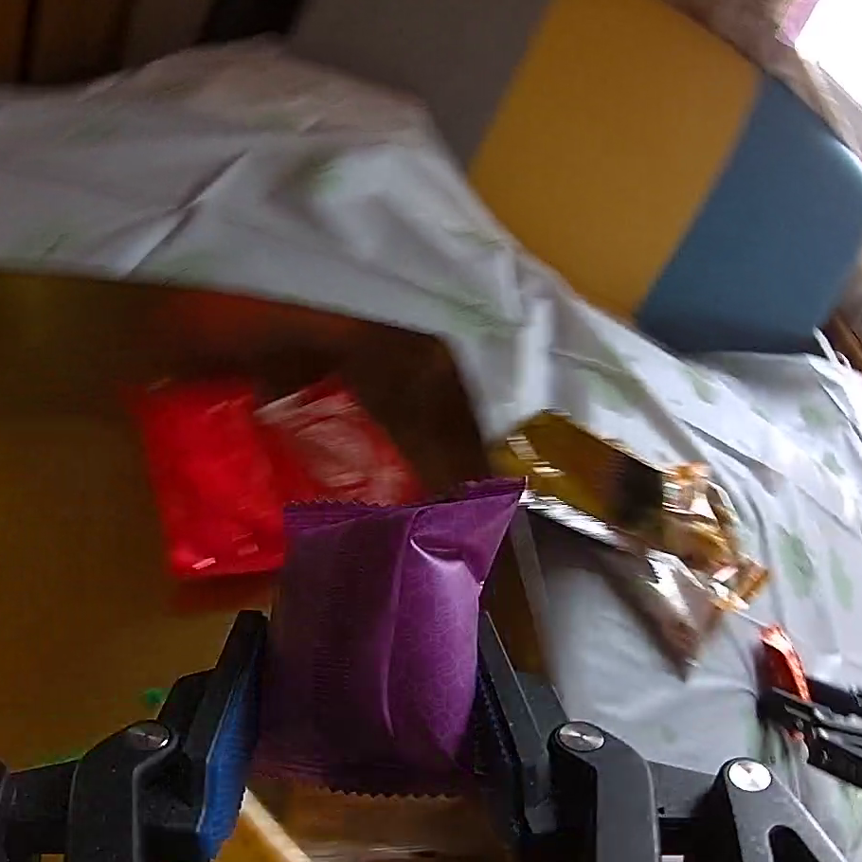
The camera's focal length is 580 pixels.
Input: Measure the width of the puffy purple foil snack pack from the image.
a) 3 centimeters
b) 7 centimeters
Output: a
